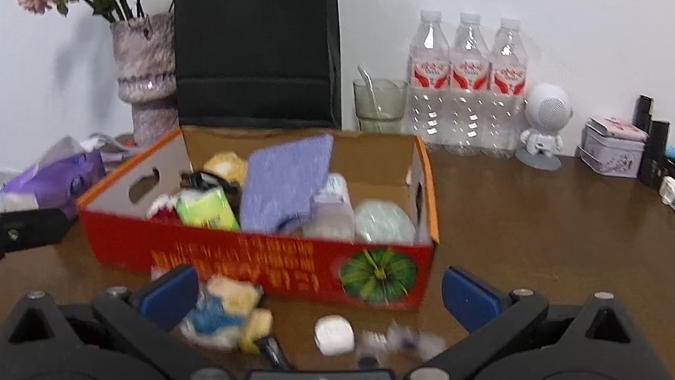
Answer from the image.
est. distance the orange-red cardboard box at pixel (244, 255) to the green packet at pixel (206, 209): 8.0 centimeters.
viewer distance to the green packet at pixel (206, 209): 34.3 centimeters.
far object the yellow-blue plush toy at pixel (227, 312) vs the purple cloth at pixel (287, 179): The purple cloth.
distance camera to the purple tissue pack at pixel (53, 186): 37.4 centimeters.
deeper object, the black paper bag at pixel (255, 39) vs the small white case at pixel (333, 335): The black paper bag.
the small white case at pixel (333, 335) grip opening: 3.0 centimeters.
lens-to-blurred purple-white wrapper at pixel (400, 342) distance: 25.3 centimeters.
